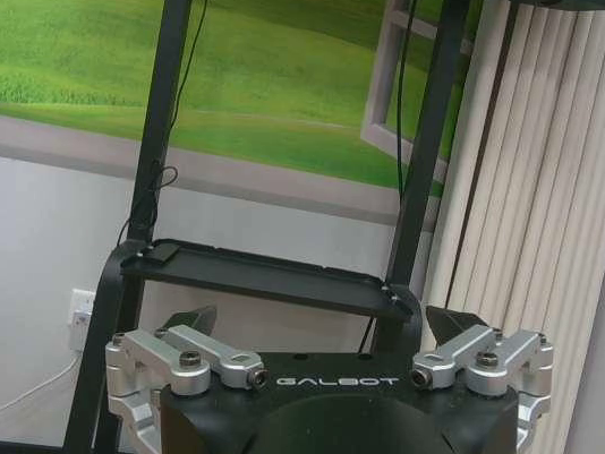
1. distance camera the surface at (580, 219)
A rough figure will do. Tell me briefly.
It's roughly 36 in from the lens.
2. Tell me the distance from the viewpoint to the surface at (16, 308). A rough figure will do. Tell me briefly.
38 in from the camera.
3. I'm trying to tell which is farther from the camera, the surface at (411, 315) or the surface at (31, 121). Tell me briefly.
My answer is the surface at (31, 121).
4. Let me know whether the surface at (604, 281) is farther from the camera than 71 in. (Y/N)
N.
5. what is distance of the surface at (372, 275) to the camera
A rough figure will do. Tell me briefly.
Looks like 38 in.
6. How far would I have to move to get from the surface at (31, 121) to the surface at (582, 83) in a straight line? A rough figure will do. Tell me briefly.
approx 44 in
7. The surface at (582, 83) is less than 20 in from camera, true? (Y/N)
N.
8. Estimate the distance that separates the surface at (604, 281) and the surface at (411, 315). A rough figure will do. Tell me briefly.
They're about 21 in apart.
